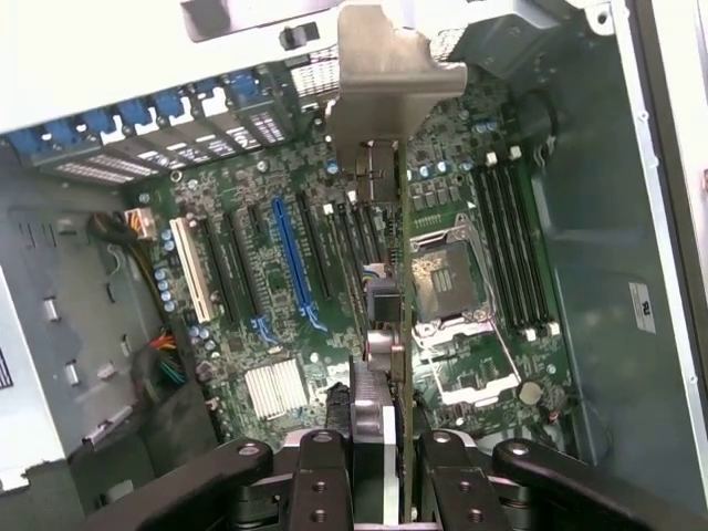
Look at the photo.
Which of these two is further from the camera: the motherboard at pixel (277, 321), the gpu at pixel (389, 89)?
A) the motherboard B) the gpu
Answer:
A)
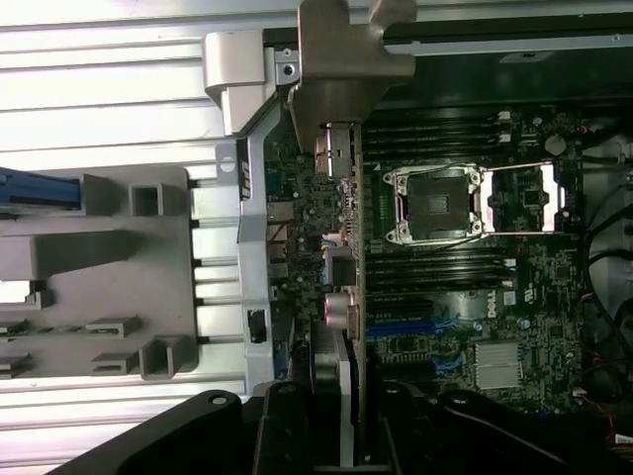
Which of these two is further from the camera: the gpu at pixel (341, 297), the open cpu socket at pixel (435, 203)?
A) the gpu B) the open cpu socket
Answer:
B)
